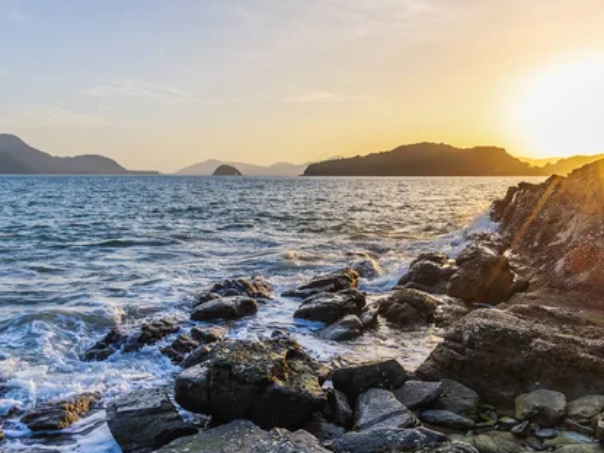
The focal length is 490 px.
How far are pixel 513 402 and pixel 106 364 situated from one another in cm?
880

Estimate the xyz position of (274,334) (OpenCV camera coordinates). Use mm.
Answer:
(-763, 2985, 13405)

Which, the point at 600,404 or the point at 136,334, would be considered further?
the point at 136,334

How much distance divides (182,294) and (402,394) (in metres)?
11.2

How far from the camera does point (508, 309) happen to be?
1249 centimetres

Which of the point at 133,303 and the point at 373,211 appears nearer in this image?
the point at 133,303

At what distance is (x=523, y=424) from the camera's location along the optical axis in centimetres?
733

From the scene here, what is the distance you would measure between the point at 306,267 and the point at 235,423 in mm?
16863

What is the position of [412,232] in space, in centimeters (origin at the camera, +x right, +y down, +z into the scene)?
(841, 48, 3711)

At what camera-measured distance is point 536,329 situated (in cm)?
947

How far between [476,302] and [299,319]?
19.9 feet

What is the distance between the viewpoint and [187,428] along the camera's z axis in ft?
23.9

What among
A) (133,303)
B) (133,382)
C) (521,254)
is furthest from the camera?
(521,254)

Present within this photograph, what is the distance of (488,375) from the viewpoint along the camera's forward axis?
8942 mm

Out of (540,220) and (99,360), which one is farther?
(540,220)

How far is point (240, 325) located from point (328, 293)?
3.25 metres

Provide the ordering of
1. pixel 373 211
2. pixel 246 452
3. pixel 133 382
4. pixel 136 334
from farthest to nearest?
1. pixel 373 211
2. pixel 136 334
3. pixel 133 382
4. pixel 246 452

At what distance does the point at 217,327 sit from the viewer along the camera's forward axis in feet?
46.4

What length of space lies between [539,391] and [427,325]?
603cm

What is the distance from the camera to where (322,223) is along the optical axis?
40695 mm

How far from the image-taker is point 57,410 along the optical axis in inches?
342

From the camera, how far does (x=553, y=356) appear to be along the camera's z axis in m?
8.74

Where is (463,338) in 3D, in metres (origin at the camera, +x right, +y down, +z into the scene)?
(3.21, 2.23, 9.58)
